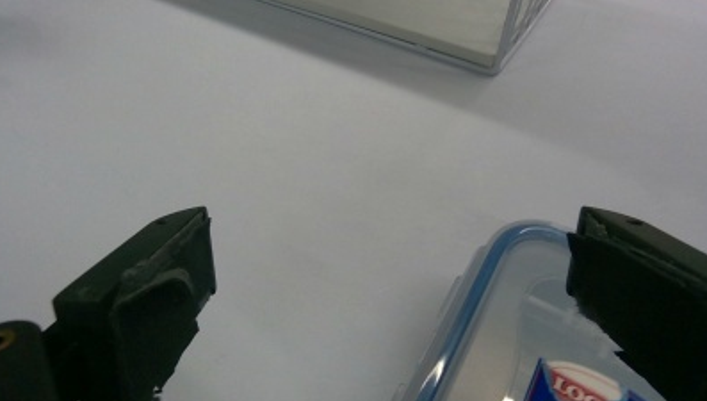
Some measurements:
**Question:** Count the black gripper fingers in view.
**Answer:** Two gripper fingers

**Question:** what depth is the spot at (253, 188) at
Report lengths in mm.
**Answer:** Roughly 226 millimeters.

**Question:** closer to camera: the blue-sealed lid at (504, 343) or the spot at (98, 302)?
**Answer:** The spot at (98, 302).

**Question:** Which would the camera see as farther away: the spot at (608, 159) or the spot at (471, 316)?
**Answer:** The spot at (608, 159).

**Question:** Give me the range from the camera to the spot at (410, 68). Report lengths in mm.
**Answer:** Roughly 286 millimeters.

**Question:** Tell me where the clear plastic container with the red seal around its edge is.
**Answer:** The clear container at the bottom right has a blue seal, not a red one.

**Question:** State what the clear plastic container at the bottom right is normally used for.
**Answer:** Storing food

